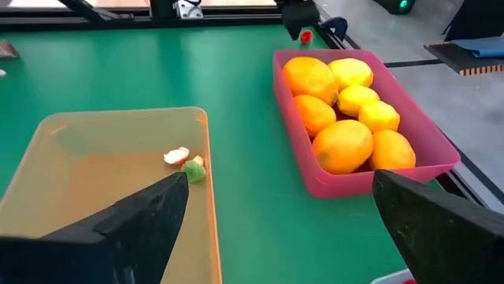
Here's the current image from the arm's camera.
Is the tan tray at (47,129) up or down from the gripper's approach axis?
down
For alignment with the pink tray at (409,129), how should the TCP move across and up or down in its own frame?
22.2cm to the right, 5.8cm down
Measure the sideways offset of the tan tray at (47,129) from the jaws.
24.2cm to the left
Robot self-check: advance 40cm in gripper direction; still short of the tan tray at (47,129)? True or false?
false
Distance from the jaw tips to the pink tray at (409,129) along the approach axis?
approximately 25.9cm
